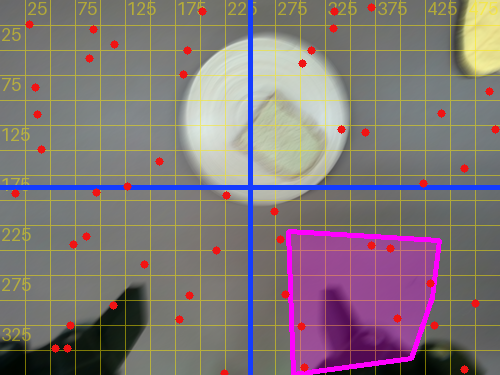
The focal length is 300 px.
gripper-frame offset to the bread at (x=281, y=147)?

right 6.4 cm, then up 10.8 cm, then forward 41.5 cm

